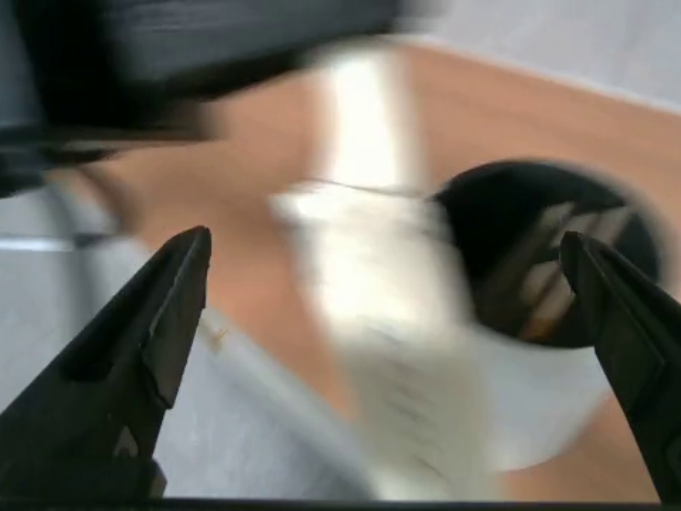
<question>Can you tell how far pixel (307, 166) is from the camera?</question>
<answer>69.8 cm</answer>
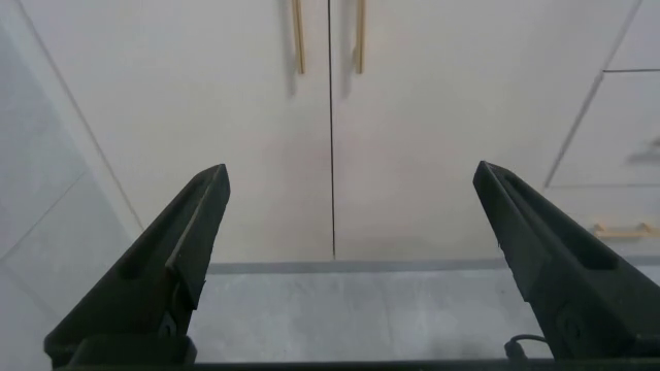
<question>Can you tell how far pixel (609, 182) is from the camera?</question>
<answer>64.3 cm</answer>
